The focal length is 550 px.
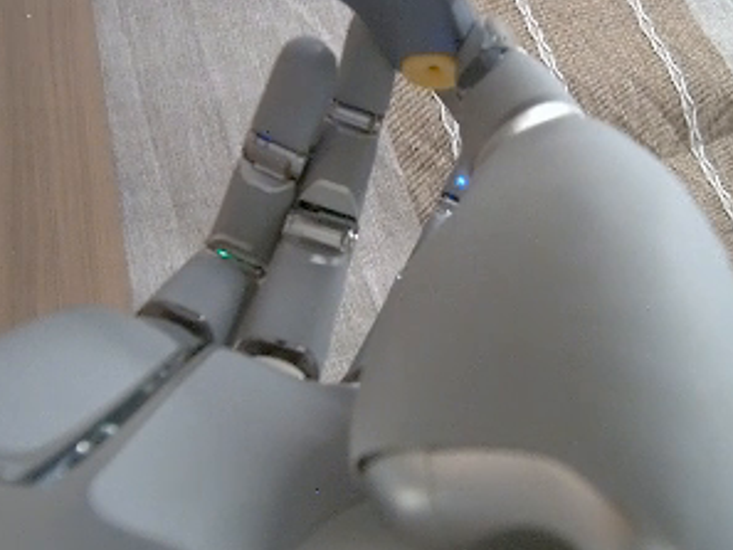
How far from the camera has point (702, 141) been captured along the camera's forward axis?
0.46m

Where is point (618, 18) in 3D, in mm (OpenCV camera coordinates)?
(243, -228, 488)

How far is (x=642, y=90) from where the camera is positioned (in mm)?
467

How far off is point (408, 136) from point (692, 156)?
0.855 ft

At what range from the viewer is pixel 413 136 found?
1.555 ft

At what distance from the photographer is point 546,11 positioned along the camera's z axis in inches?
19.48

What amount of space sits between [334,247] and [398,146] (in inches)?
14.25

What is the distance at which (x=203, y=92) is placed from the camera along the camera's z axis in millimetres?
498

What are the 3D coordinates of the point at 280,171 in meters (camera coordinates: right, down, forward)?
(-0.018, -0.022, 0.126)

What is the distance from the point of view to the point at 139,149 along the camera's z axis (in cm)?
49.1

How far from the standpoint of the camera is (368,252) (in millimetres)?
458

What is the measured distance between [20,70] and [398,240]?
0.886ft

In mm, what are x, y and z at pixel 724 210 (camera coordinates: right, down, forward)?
(322, -53, 446)

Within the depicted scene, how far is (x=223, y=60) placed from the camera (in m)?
0.50

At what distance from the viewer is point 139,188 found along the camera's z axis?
48.3 centimetres

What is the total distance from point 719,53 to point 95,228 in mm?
551
